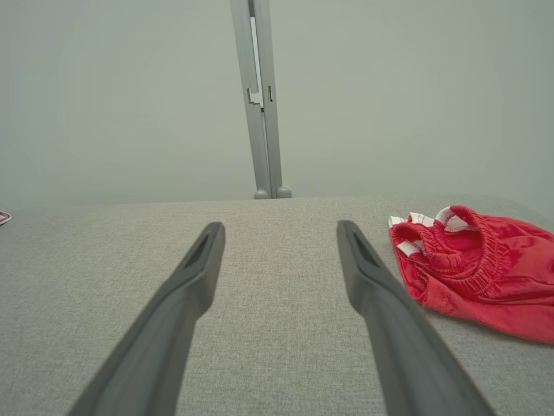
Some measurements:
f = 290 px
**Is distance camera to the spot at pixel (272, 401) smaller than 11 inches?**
yep

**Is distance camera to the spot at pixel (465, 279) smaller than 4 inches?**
nope

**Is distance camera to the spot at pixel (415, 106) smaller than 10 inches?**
nope

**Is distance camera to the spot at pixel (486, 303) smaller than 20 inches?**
yep

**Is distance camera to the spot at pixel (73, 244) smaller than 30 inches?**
yep

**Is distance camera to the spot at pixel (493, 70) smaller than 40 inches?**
yep

